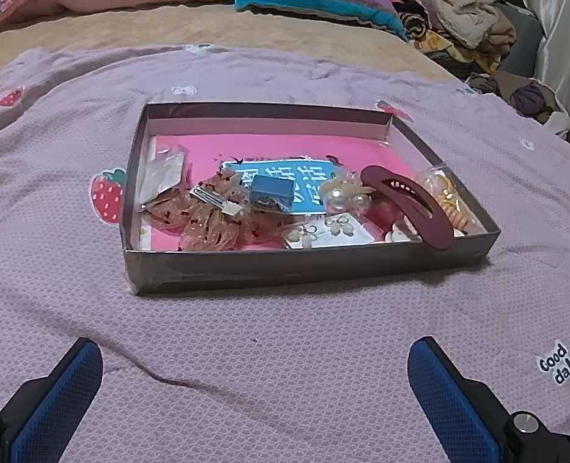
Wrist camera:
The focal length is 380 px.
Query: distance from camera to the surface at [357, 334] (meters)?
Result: Close to 0.241 m.
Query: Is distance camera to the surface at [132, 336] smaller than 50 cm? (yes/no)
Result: yes
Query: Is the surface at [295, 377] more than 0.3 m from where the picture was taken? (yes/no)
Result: no
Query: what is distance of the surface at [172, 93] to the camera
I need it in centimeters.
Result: Somewhere near 46.5 cm.
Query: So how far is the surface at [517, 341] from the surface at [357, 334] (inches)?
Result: It comes to 5.7 in.
